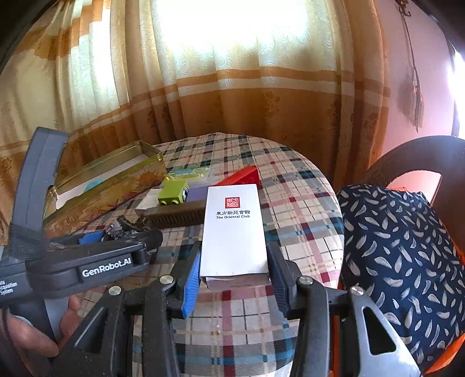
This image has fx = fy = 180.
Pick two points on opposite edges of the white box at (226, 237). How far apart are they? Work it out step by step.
Physical size ≈ 4.0 cm
Edges: (202, 239), (264, 234)
Size in pixels = √((264 − 202)² + (239 − 234)²) = 62 px
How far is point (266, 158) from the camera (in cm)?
31.7
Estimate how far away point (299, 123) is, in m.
0.492
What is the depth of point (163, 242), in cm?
19.4
